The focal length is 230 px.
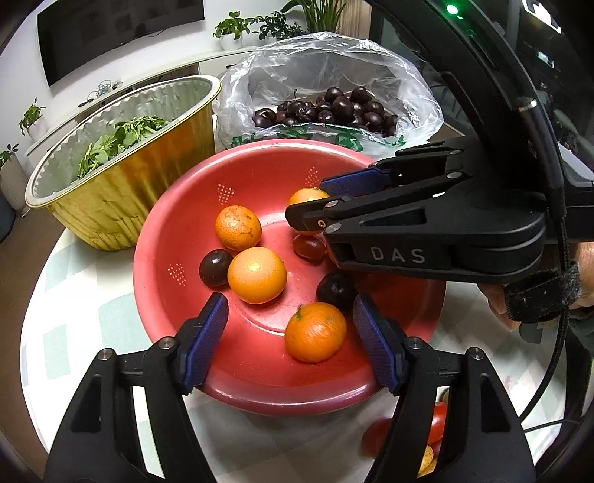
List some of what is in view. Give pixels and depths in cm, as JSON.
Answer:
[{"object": "orange", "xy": [316, 331], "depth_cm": 11.5}, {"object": "red colander bowl", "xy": [260, 175], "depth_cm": 18.9}]

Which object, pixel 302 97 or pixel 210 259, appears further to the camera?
pixel 302 97

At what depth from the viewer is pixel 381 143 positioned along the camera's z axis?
18.6 centimetres

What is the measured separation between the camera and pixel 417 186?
83mm

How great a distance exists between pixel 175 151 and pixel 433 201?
0.169 meters

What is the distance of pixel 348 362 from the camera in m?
0.107

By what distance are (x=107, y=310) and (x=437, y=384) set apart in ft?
0.746

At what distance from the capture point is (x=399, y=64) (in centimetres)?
18.0

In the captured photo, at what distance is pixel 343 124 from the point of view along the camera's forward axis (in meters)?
0.260

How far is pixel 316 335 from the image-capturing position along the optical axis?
0.114 metres

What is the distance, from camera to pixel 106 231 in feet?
0.511

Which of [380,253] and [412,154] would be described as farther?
[412,154]

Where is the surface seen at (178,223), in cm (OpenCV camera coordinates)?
(-7.8, -1.0, 14.7)

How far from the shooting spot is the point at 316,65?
23.8cm

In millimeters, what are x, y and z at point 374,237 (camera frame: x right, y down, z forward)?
(27, 0, 69)

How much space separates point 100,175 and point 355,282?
194 mm

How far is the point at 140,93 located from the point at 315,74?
25.1 centimetres

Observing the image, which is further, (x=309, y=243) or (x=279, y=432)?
(x=309, y=243)
